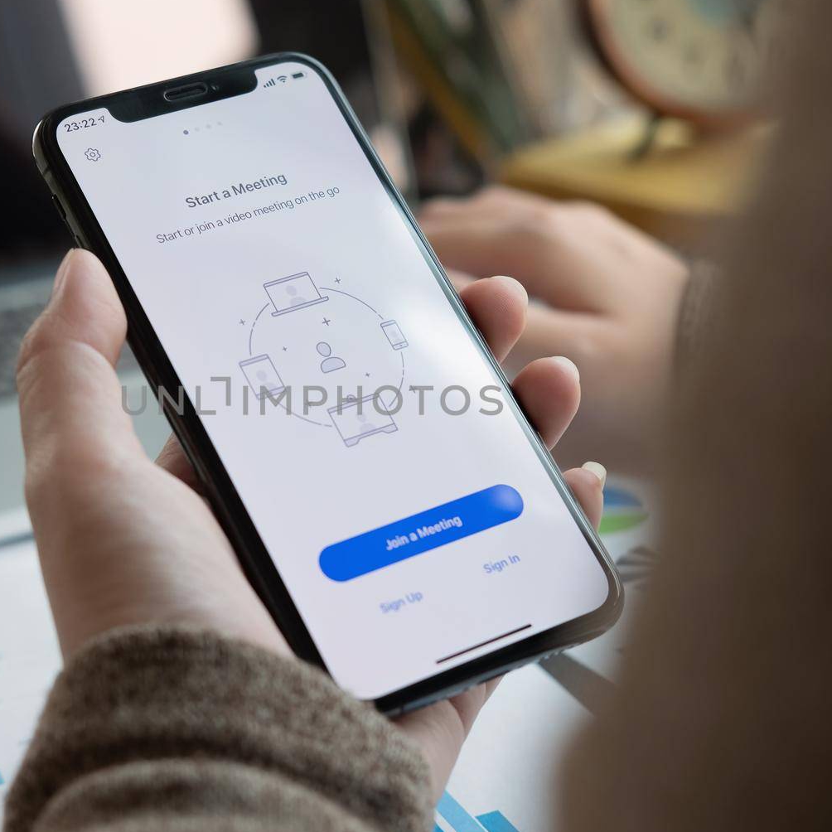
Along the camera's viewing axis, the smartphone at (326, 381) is 415 millimeters out.
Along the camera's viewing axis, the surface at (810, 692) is 278 millimeters out.
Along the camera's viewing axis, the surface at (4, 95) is 611 millimeters out.
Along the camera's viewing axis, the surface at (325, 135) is 444 millimeters out.
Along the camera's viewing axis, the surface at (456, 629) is 392 millimeters out.
